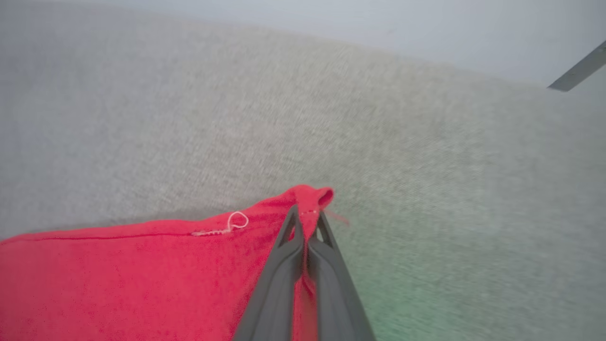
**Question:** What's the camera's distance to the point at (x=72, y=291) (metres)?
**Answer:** 0.125m

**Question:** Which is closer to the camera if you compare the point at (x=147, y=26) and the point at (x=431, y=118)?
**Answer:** the point at (x=431, y=118)

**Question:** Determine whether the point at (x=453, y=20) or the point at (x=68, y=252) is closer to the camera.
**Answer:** the point at (x=68, y=252)

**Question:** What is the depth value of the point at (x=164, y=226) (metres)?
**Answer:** 0.137m

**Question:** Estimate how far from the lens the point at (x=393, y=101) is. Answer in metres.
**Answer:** 0.164m

